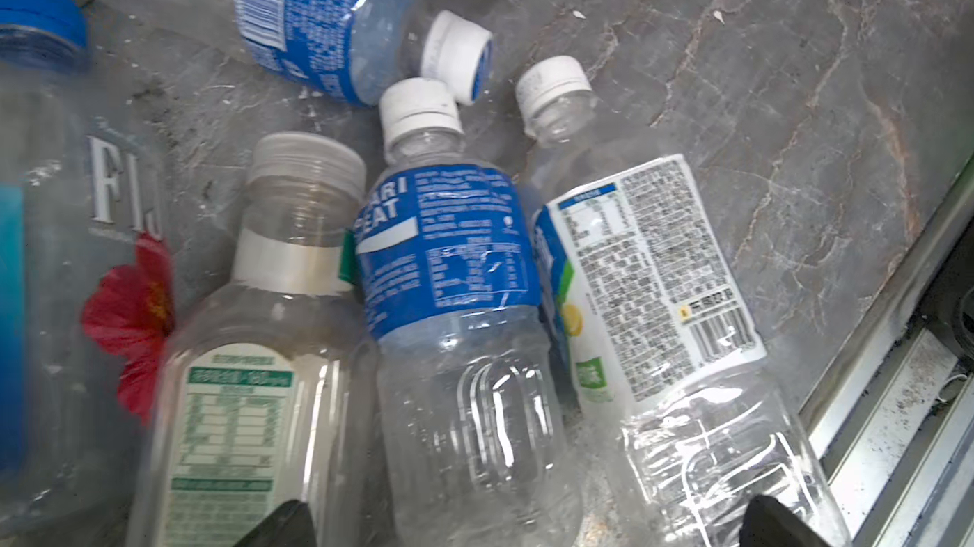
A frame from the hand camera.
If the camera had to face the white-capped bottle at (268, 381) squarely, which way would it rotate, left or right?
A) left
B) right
A) left
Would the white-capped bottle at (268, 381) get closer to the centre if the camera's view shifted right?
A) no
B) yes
A) no
